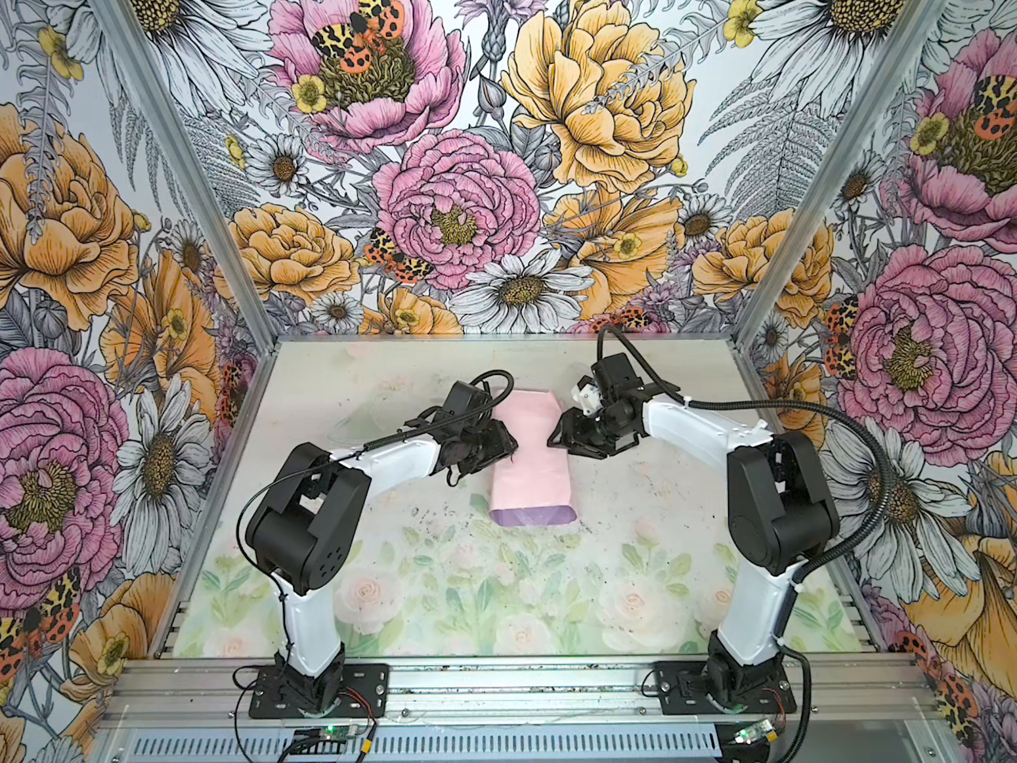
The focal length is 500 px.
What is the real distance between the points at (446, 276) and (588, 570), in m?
0.695
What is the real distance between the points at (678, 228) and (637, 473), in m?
0.525
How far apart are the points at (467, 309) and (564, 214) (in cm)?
33.2
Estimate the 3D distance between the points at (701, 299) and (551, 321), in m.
0.366
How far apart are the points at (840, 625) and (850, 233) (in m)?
0.692
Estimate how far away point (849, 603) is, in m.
0.863
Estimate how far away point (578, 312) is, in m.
1.244
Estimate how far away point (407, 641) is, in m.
0.799
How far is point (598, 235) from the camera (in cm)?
107.8
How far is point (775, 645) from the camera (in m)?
0.636
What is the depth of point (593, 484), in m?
0.991
